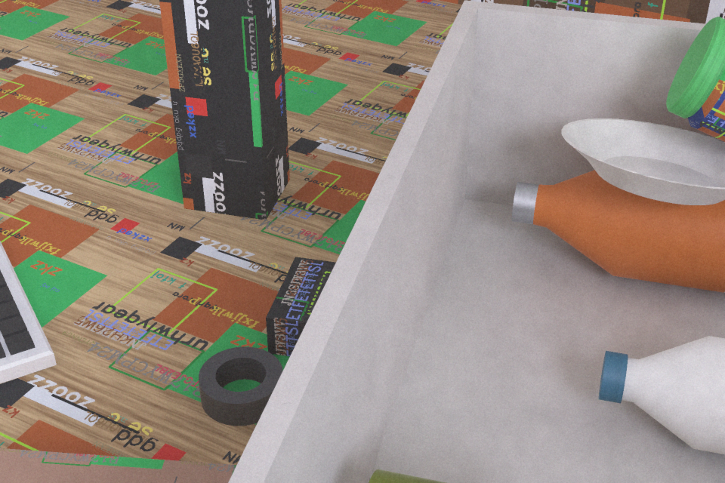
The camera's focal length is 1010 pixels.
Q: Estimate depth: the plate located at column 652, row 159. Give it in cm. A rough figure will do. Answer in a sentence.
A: The plate located at column 652, row 159 appears at a camera distance of 71cm.
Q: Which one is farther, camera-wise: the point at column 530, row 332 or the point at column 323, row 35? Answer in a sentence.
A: Depth comparison of the point at column 530, row 332 and the point at column 323, row 35: the farther is the point at column 323, row 35.
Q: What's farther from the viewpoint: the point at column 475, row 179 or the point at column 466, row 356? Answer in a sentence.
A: Checking the point at column 475, row 179 against the point at column 466, row 356, the farther from the camera turns out to be the point at column 475, row 179.
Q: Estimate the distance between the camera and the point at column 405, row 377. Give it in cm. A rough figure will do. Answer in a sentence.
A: The point at column 405, row 377 appears at a camera distance of 66cm.
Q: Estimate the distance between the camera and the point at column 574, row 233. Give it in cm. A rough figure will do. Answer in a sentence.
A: The point at column 574, row 233 is at a depth of 73cm.
